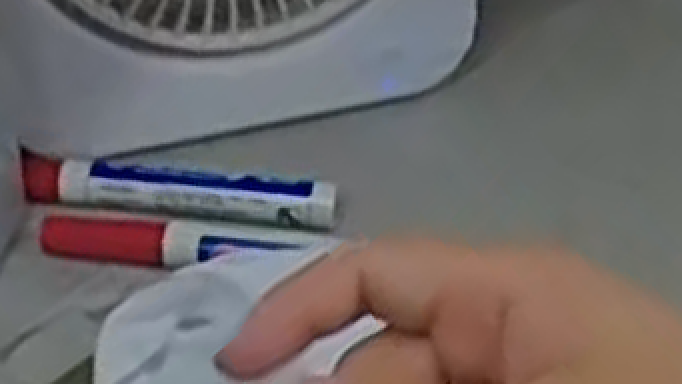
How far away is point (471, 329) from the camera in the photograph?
0.349 m

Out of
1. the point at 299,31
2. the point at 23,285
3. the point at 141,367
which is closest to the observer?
the point at 141,367

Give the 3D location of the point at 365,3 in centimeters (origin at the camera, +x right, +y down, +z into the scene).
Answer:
(0.9, -7.2, 58.8)

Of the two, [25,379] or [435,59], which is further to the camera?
[435,59]

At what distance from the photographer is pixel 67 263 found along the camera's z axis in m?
0.533

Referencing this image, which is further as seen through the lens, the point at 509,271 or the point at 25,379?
the point at 25,379

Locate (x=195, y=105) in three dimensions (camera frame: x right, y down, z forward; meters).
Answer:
(-0.056, -0.033, 0.596)

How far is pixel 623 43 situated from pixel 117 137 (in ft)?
0.756

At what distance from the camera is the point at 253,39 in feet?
1.912

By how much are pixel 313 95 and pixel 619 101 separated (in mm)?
144

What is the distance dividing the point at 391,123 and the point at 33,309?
0.178 meters

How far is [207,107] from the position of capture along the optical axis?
23.54 inches

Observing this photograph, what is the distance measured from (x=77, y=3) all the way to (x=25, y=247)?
8.8cm

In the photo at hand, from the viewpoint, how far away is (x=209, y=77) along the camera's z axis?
1.937 feet

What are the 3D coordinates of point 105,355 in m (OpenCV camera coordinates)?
(-0.070, 0.049, 0.469)

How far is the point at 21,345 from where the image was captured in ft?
1.652

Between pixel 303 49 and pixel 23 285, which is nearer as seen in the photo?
pixel 23 285

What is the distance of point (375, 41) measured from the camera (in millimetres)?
599

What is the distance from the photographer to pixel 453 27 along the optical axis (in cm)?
61.4

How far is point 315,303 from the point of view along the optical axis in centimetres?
36.1

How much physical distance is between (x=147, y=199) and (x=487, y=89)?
7.13 inches

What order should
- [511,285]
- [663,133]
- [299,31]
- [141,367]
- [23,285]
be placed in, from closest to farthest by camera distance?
[511,285], [141,367], [23,285], [299,31], [663,133]

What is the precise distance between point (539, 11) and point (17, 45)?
240 mm
